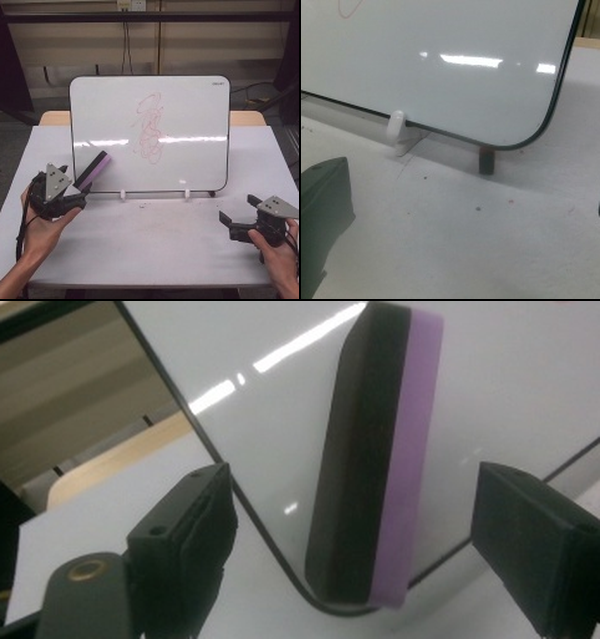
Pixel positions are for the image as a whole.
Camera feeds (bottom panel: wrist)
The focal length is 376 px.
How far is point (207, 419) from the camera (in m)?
0.16
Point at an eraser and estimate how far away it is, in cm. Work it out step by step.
Pixel: (378, 455)
Edges: (351, 608), (395, 304)
Apparent span = √((395 - 351)² + (608 - 304)²) = 307 px
True span ≈ 10.7 cm
Distance from the camera = focal length × true span / apparent span = 376 × 10.7 / 307 = 13.1 cm
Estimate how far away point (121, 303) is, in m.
0.16
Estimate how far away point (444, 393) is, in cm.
18.6
